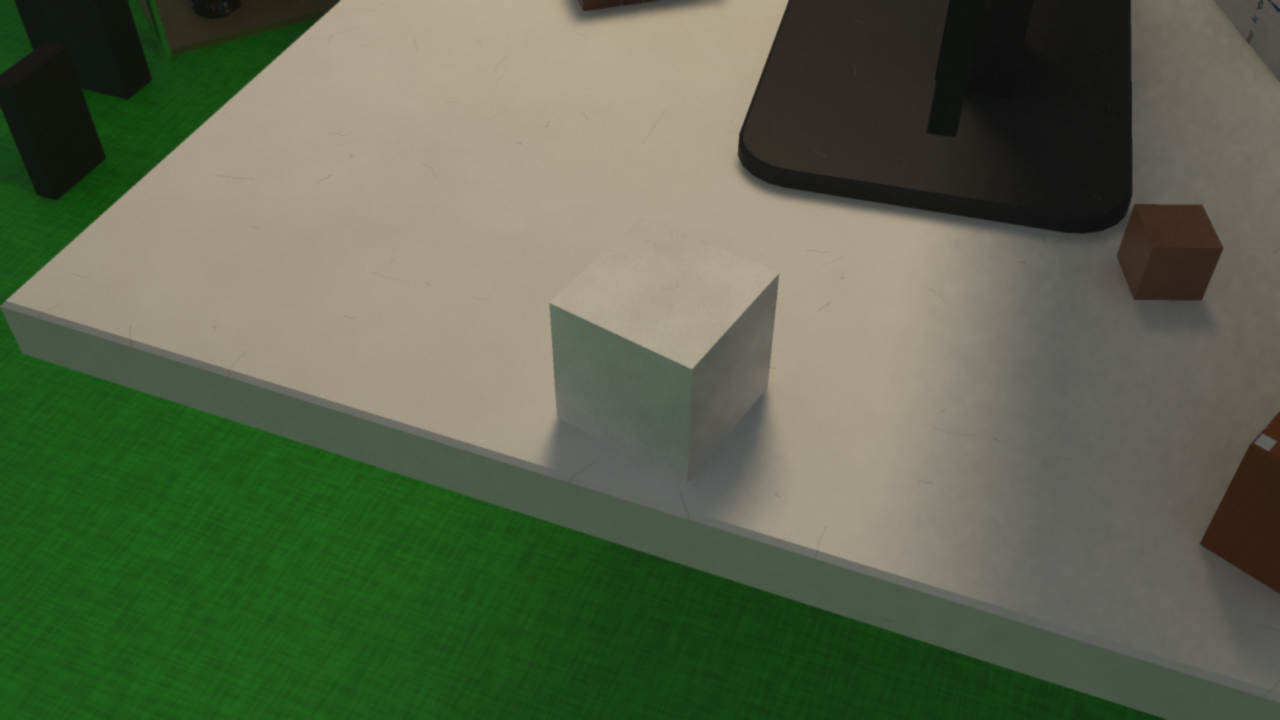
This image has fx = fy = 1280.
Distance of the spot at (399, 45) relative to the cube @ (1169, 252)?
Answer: About 37.6 cm, straight-line.
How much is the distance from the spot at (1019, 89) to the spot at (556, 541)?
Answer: approx 104.0 cm
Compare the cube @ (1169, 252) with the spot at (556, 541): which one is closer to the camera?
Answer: The cube @ (1169, 252) is nearer.
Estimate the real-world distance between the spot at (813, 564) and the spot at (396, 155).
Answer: Roughly 27.7 cm in a straight line.
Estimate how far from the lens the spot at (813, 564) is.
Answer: The spot at (813, 564) sits about 42.0 cm away.
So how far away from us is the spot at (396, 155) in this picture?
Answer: Maybe 57.4 cm.
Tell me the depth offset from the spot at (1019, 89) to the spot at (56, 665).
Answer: Estimated 82.0 cm.
